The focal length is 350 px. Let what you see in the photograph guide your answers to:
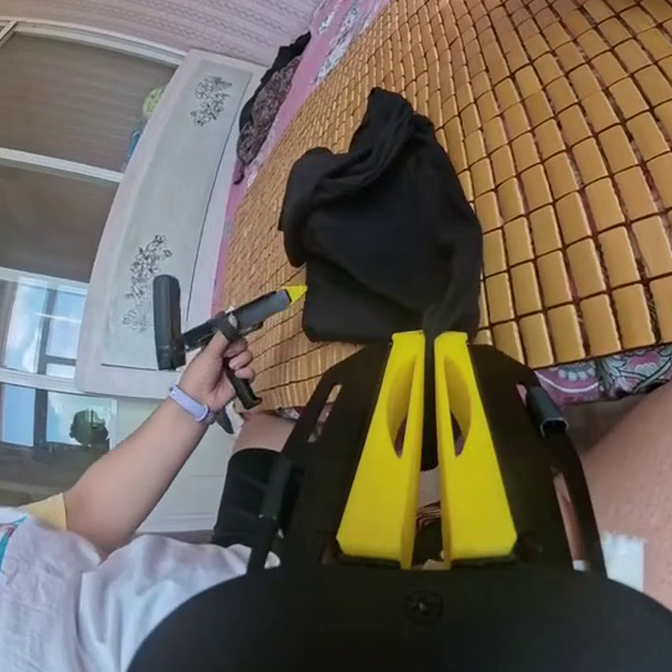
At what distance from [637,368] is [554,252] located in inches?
4.04

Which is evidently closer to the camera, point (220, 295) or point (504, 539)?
point (504, 539)

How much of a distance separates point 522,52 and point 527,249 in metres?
0.226

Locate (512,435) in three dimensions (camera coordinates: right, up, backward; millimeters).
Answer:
(40, -23, -71)

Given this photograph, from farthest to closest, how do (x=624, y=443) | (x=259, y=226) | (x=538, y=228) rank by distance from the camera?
1. (x=259, y=226)
2. (x=538, y=228)
3. (x=624, y=443)

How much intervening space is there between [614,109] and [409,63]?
1.257 ft

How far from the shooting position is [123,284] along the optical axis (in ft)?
4.491

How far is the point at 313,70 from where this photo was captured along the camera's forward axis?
964 millimetres

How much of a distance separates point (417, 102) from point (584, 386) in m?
0.414

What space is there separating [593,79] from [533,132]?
7.1cm

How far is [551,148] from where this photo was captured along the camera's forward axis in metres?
0.218

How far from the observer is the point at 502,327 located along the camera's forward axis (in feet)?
0.803

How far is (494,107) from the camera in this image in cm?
27.5

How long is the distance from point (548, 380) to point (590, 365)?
3.6 cm

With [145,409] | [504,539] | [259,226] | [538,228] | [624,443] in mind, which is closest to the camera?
[504,539]

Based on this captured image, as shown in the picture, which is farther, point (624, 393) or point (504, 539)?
point (624, 393)

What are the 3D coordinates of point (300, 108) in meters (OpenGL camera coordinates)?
(-0.139, 0.673, -0.933)

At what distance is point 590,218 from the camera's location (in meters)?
0.186

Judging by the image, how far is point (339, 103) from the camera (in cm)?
66.4

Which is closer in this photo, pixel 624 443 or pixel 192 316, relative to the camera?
pixel 624 443

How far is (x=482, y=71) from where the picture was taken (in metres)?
0.293

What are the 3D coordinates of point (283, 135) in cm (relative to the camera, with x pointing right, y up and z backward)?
(-19.6, 63.1, -102.5)

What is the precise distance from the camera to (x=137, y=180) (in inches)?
57.70
